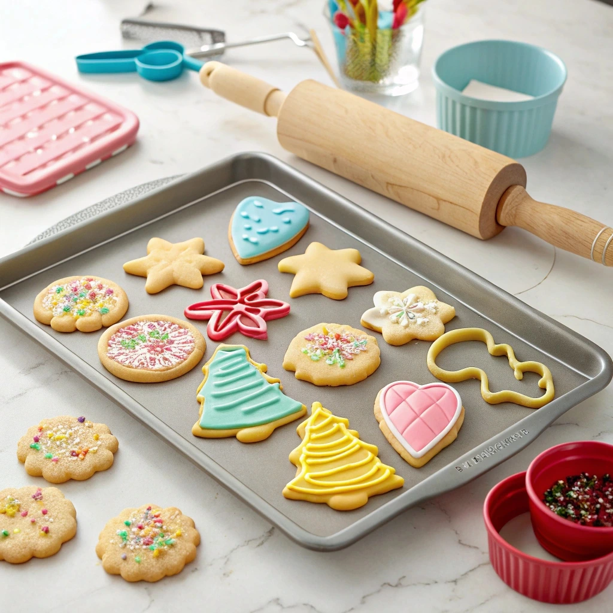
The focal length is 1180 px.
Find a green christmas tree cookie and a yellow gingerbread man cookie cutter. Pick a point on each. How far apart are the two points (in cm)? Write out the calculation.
Green christmas tree cookie: at (240, 398), depth ≈ 75.2 cm
Yellow gingerbread man cookie cutter: at (482, 375), depth ≈ 76.7 cm
Gap across the image ≈ 15.7 cm
Depth gap = 76.7 - 75.2 = 1.5 cm
Distance = √(gap across the image² + depth gap²) = √(15.7² + 1.5²) = 15.8 cm
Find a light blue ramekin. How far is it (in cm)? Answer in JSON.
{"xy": [495, 115], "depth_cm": 91.6}
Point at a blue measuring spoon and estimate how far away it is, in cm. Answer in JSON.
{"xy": [142, 61], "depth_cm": 109.8}
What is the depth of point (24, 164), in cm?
95.4
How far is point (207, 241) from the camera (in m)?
0.888
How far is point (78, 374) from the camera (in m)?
0.764
